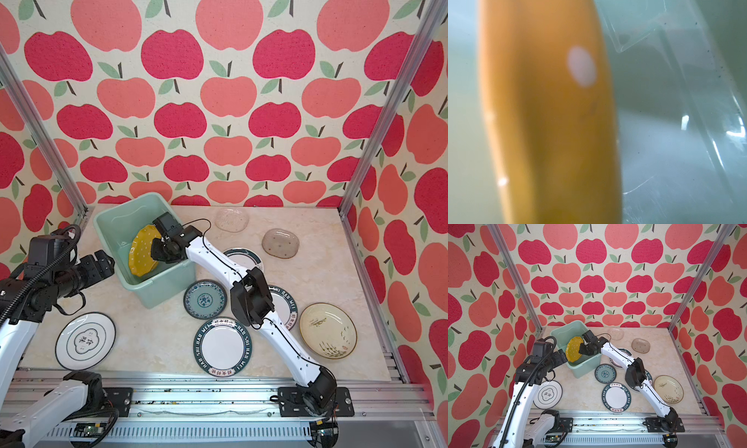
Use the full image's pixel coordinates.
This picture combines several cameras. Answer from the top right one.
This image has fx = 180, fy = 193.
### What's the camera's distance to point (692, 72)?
13.6 cm.

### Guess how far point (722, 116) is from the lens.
13.1 cm.

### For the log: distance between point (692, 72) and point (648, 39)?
3.9 cm.

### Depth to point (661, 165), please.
14.9 cm.

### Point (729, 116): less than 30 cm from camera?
Yep.

